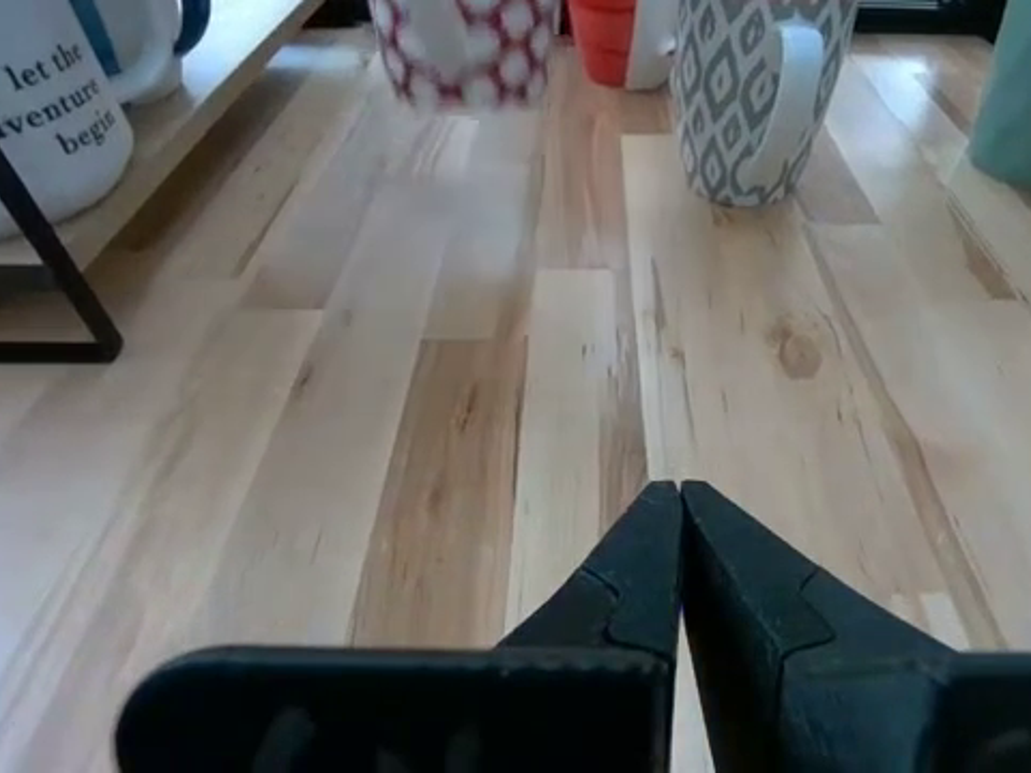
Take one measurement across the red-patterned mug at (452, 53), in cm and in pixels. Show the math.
True size ≈ 6.9 cm
Endpoints: (381, 53), (548, 53)
Size in the image = 548 − 381 = 167 px
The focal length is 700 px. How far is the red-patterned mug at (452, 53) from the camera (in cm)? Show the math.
Distance = focal length × true size ÷ size in the image = 700 × 6.9 ÷ 167 = 28.9 cm
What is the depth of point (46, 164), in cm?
23.5
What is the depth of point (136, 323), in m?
0.283
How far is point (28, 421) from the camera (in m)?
0.243
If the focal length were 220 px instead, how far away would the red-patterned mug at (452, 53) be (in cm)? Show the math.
Distance = focal length × true size ÷ size in the image = 220 × 6.9 ÷ 167 = 9.1 cm
